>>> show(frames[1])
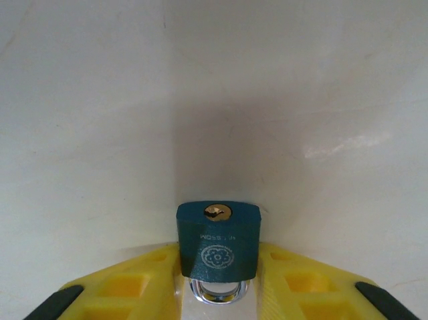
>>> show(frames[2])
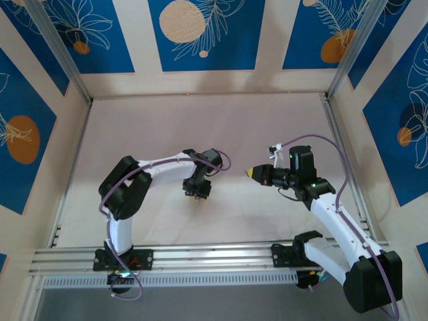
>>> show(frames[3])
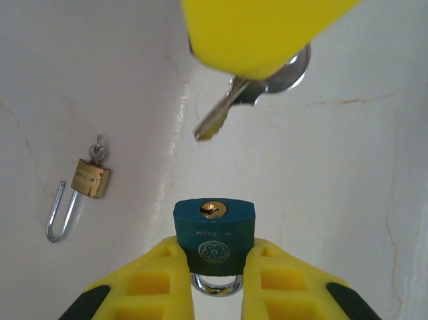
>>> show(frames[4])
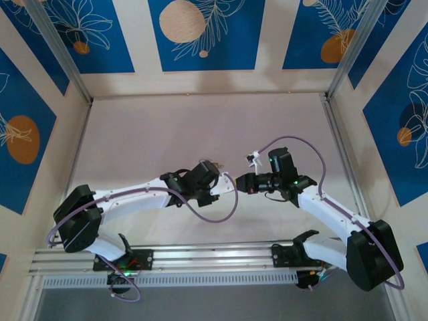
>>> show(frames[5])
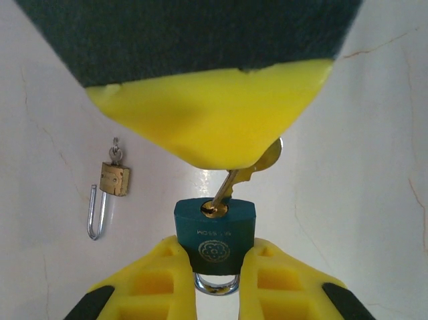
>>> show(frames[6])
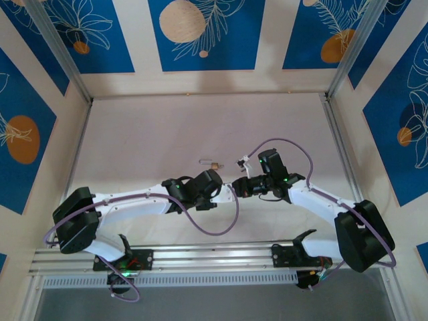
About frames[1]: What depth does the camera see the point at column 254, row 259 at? 79 millimeters.
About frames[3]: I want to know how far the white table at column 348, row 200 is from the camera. 167 millimeters.
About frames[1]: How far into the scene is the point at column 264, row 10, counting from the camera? 58 millimeters.
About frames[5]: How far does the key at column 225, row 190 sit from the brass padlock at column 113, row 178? 179 millimeters.
